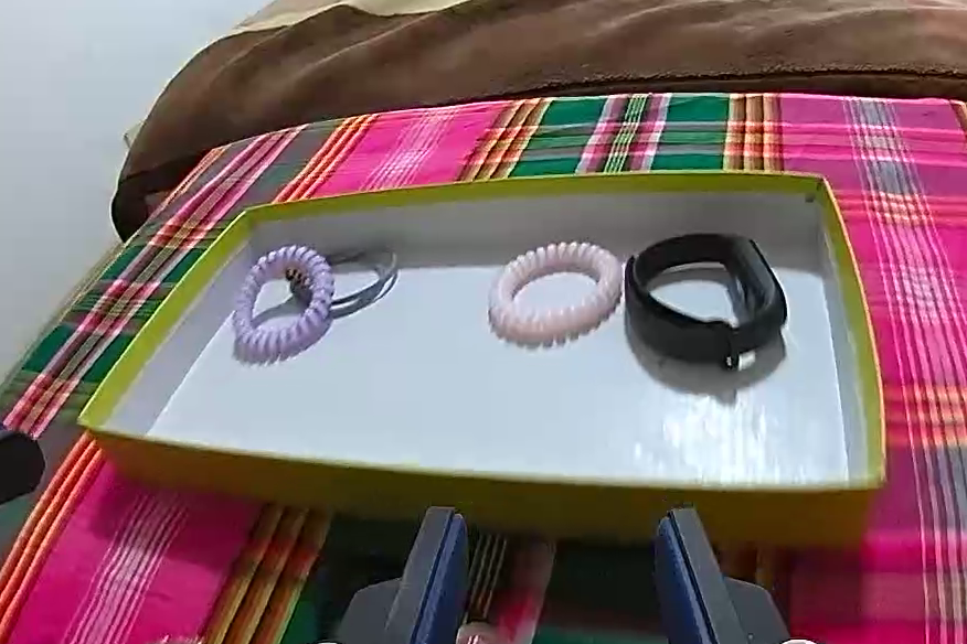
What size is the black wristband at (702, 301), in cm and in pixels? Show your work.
Actual size ≈ 5.5 cm
Opposite edges: (628, 301), (785, 301)
Apparent size = 785 − 628 = 157 px
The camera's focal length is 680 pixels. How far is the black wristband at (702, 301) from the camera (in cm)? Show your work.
Depth = focal length × actual size / apparent size = 680 × 5.5 / 157 = 23.8 cm
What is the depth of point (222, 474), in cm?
20.9
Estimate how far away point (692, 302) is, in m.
0.257
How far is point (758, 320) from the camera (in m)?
0.220
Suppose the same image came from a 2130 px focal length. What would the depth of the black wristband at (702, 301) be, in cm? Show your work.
Depth = focal length × actual size / apparent size = 2130 × 5.5 / 157 = 74.6 cm
